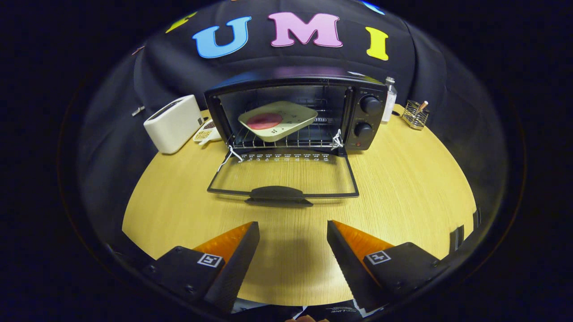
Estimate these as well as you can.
What is the true 3D distance from the dark handle at (278, 193) to point (195, 256), in metres?
0.170 m
Compute the depth difference, the round wooden table at (403, 188) minus the black toaster oven at (367, 112). (in metres)
0.037 m
From where the camera sits, does the pale square plate at (286, 117) lie nearer than the white toaster at (174, 123)? (yes/no)
Yes
Quick one: depth of the dark handle at (278, 193), in metres?
0.225 m
What's the camera depth reading for point (195, 256), in metres?
0.062 m
please estimate depth for point (324, 123)
(in metres)
0.356 m
Say the depth of point (358, 237). (in metres)
0.101 m
At what distance from the camera does point (411, 158) appear, in metres?
0.306 m
